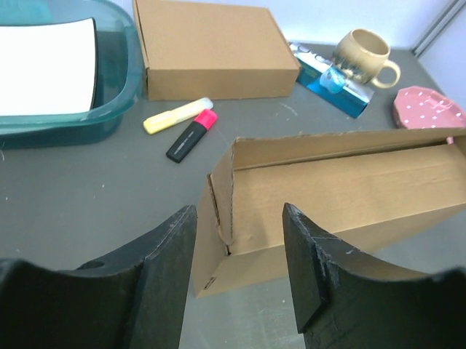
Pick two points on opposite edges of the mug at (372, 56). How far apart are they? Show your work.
Real size ≈ 9.8 cm
Edges: (352, 79), (386, 43)
Size in the image = √((386 - 352)² + (79 - 43)²) = 50 px
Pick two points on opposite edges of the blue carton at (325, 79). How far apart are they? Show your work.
Real size ≈ 5.7 cm
Edges: (317, 93), (333, 67)
Size in the image = √((333 - 317)² + (93 - 67)²) = 31 px
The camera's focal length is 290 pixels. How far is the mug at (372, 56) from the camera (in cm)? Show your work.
Distance = focal length · real size / size in the image = 290 · 9.8 / 50 = 56.8 cm
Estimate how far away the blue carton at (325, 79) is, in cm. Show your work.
Distance = focal length · real size / size in the image = 290 · 5.7 / 31 = 53.3 cm
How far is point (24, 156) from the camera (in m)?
0.361
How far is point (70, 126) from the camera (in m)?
0.344
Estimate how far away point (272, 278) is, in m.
0.347
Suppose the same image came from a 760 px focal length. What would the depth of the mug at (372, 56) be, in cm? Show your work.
Distance = focal length · real size / size in the image = 760 · 9.8 / 50 = 149.0 cm
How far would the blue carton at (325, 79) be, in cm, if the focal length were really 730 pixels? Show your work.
Distance = focal length · real size / size in the image = 730 · 5.7 / 31 = 134.2 cm
